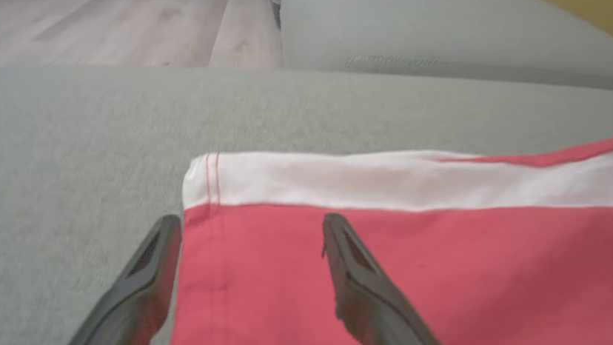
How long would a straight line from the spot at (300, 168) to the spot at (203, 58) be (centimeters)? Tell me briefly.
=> Taking depth into account, the spot at (300, 168) and the spot at (203, 58) are 126 cm apart.
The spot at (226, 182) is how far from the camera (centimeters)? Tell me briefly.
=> Measured from the camera, the spot at (226, 182) is 17 cm away.
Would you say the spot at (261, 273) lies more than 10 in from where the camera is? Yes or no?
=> no
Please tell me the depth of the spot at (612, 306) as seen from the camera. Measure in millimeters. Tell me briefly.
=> Seen from the camera, the spot at (612, 306) lies at a depth of 154 mm.
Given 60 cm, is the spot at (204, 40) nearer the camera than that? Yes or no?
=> no
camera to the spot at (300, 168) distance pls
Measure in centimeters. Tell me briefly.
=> The spot at (300, 168) lies at roughly 18 cm from the camera.
